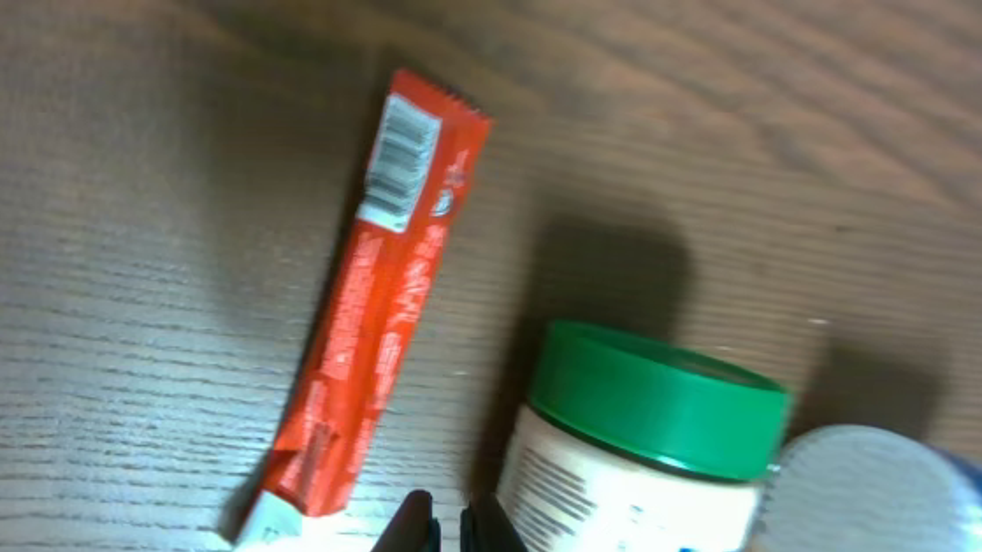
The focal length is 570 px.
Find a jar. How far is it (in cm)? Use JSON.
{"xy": [643, 445], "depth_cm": 13.3}
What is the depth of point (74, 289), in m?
0.15
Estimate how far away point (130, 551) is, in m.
0.16
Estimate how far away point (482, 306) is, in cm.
17.9
